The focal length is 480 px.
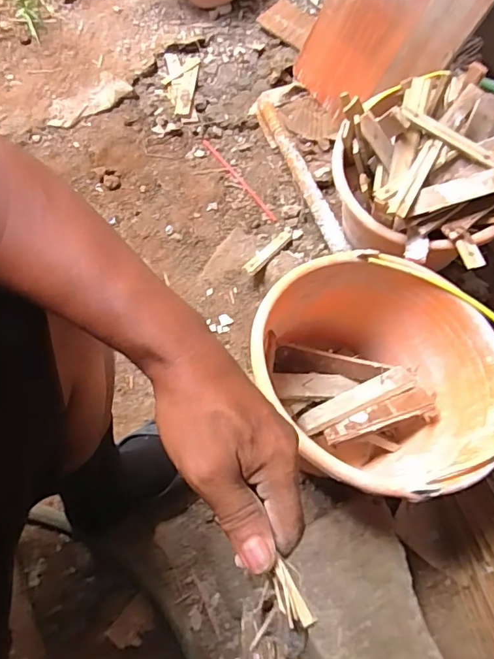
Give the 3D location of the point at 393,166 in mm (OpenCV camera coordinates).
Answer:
(221, -261, 735)

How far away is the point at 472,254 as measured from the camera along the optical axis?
26.70 inches

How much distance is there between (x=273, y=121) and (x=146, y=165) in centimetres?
29.4

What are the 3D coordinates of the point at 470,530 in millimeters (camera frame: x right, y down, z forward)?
(309, 269, 755)

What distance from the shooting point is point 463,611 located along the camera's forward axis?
72.8 cm

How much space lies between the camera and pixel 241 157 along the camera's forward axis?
3.329 feet

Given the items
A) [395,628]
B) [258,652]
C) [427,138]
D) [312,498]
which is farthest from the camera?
[312,498]

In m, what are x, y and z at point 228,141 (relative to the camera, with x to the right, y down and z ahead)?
(-0.046, -0.432, 1.027)

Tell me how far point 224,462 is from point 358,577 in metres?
0.458

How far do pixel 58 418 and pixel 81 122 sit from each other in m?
0.782

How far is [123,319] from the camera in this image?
10.72 inches

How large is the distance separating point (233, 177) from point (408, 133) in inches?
15.29

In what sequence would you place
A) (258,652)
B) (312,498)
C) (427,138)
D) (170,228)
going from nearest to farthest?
(258,652)
(427,138)
(312,498)
(170,228)

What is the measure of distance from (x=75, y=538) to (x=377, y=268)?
1.859ft

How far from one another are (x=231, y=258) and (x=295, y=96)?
46.6 cm

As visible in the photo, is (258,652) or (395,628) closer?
(258,652)

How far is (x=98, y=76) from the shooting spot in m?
1.010

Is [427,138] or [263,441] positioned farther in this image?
[427,138]

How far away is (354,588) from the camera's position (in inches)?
24.90

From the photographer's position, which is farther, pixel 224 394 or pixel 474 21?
pixel 474 21

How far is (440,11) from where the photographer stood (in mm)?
769

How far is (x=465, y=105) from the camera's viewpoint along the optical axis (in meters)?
0.667

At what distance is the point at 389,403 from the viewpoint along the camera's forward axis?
70.3 centimetres
